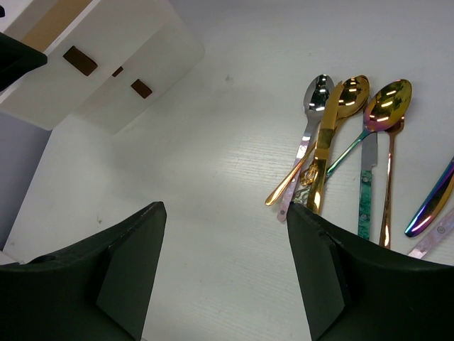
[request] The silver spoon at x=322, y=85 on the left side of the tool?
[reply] No.
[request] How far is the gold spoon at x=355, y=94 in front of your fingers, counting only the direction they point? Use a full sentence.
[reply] In the gripper's forward direction, the gap from the tips to the gold spoon at x=355, y=94 measures 22.7 cm.
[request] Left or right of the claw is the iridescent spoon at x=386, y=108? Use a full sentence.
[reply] Aligning the TCP with the iridescent spoon at x=386, y=108 requires a shift to the right.
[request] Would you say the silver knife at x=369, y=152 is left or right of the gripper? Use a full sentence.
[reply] Horizontally, the silver knife at x=369, y=152 is offset from the gripper to the right.
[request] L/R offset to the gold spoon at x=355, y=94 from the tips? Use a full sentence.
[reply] Seen from the wrist camera, the gold spoon at x=355, y=94 is offset from the fingertips by 16.8 cm to the right.
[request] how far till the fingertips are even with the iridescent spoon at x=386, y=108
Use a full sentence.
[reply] In the gripper's forward direction, the gap from the tips to the iridescent spoon at x=386, y=108 measures 19.2 cm.
